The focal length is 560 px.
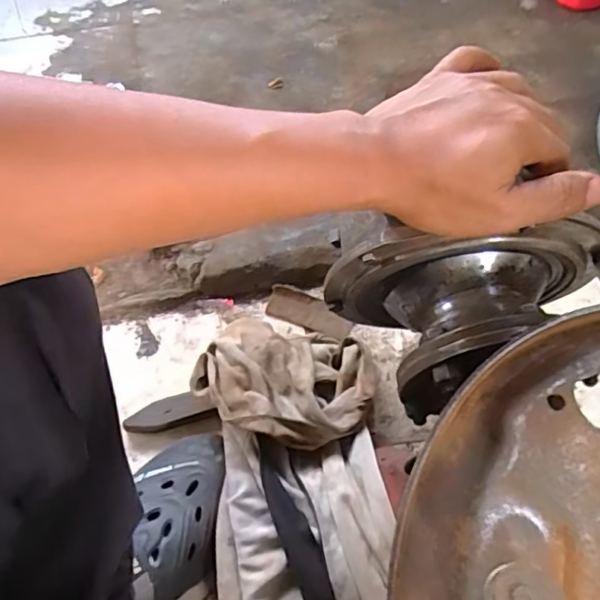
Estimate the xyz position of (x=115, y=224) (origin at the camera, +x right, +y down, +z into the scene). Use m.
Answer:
(-0.076, -0.032, 0.233)

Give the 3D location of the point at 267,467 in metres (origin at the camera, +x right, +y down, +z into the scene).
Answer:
(-0.029, 0.153, 0.552)

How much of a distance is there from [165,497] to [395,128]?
441mm

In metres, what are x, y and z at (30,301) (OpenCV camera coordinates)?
(-0.117, -0.001, 0.255)

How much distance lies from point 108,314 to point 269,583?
37.2 centimetres

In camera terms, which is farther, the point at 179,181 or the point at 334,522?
the point at 334,522

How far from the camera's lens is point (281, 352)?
61.6 cm

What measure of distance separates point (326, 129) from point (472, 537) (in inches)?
7.73

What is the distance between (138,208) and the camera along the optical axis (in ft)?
0.77

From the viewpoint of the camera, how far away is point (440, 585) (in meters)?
0.26

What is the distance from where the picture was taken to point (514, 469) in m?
0.27

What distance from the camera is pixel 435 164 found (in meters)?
0.26

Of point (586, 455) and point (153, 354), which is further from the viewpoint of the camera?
point (153, 354)

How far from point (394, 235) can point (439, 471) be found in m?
0.13

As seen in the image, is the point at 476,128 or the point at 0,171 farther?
the point at 476,128

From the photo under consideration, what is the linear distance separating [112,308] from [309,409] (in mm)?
304

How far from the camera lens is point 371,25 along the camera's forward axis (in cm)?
92.3

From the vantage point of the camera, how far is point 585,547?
252 millimetres

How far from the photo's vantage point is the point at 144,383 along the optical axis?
681 mm

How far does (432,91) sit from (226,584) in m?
0.46

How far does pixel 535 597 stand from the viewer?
0.23 meters

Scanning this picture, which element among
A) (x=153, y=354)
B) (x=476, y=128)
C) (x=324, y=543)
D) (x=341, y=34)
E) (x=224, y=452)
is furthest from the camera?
(x=341, y=34)

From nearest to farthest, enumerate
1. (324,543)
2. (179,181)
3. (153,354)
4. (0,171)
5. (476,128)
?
(0,171) → (179,181) → (476,128) → (324,543) → (153,354)
